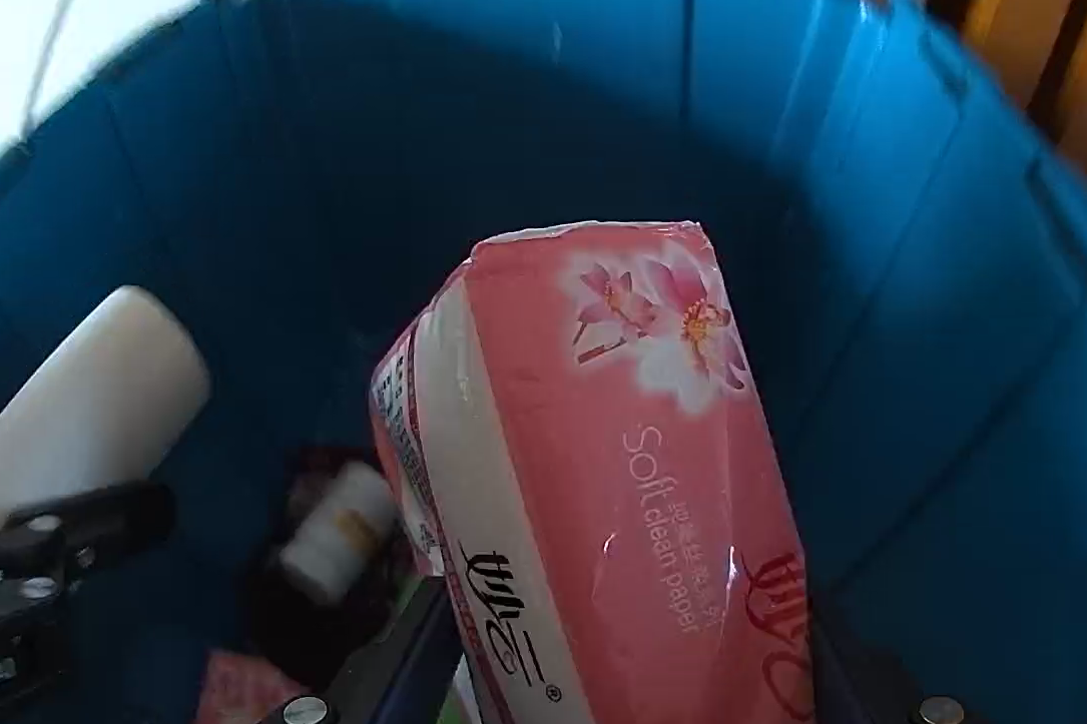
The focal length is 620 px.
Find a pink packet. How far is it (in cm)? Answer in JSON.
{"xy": [572, 435], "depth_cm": 8.9}
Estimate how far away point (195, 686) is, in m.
0.217
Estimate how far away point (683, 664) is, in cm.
8.8
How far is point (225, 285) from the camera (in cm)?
25.4
